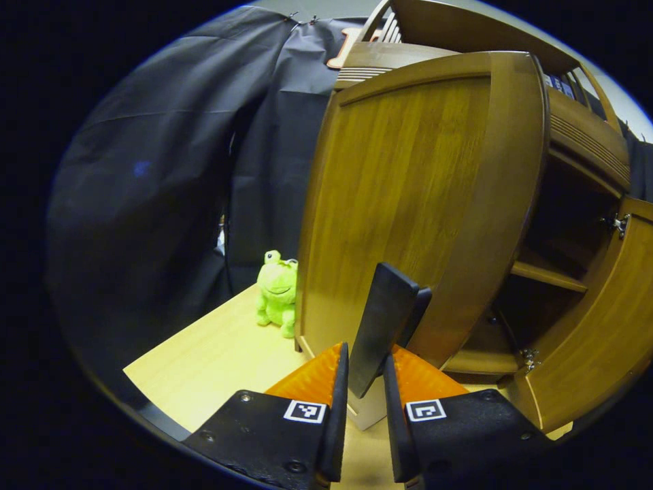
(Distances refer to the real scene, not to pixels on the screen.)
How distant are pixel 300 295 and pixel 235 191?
0.472 meters

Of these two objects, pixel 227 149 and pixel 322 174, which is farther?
pixel 227 149

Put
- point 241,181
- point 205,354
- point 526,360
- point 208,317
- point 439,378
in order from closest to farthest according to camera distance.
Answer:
point 439,378 < point 526,360 < point 205,354 < point 208,317 < point 241,181

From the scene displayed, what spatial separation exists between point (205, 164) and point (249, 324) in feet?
1.624

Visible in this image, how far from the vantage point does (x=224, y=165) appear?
1.834 ft

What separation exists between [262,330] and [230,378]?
0.617 ft

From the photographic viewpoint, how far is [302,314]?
1.236 ft

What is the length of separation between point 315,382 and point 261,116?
29.90 inches

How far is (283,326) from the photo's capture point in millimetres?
505

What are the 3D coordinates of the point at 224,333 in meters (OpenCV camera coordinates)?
(-0.271, 0.247, 0.470)

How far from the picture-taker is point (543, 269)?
225 mm

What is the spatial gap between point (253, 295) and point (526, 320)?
78.1cm

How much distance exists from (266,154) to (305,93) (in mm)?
276

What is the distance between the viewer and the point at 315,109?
1.919 ft

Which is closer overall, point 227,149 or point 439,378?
point 439,378

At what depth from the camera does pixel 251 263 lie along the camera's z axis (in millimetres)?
746

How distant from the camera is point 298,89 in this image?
0.560 metres

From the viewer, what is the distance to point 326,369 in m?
0.098

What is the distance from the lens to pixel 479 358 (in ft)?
1.062

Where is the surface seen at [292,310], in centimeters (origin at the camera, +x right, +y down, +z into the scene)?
(-8.7, 17.8, 50.0)

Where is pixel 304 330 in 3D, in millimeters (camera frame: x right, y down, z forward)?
(-48, 183, 387)

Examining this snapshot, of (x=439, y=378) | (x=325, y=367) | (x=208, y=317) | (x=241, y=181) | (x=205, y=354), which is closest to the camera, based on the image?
(x=439, y=378)
